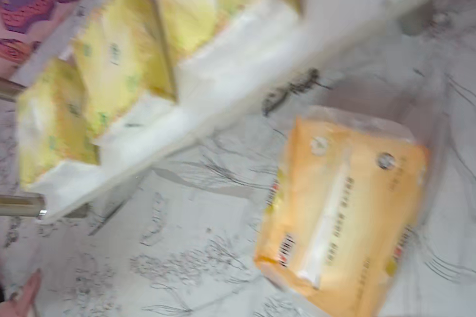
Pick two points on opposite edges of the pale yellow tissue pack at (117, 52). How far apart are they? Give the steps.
True size ≈ 13.2 cm
Opposite edges: (106, 0), (135, 127)
Size in the image = √((135 - 106)² + (127 - 0)²) = 130 px
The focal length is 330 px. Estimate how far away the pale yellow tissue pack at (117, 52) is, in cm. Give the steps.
Distance from the camera = focal length × true size / size in the image = 330 × 13.2 / 130 = 33.5 cm
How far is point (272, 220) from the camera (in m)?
0.279
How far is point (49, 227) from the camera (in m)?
0.582
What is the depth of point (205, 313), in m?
0.356
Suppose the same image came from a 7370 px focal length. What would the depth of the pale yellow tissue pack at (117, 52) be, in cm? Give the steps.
Distance from the camera = focal length × true size / size in the image = 7370 × 13.2 / 130 = 748.3 cm
